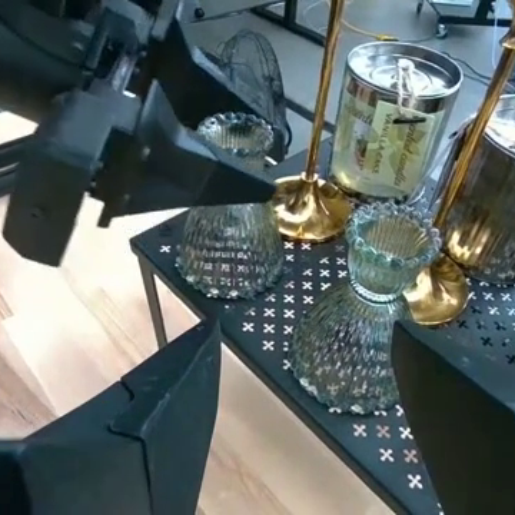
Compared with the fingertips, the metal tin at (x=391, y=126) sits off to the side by 6.0 cm right.
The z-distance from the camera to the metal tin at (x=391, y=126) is 27.7 cm.
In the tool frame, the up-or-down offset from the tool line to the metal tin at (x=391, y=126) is 3.3 cm up.
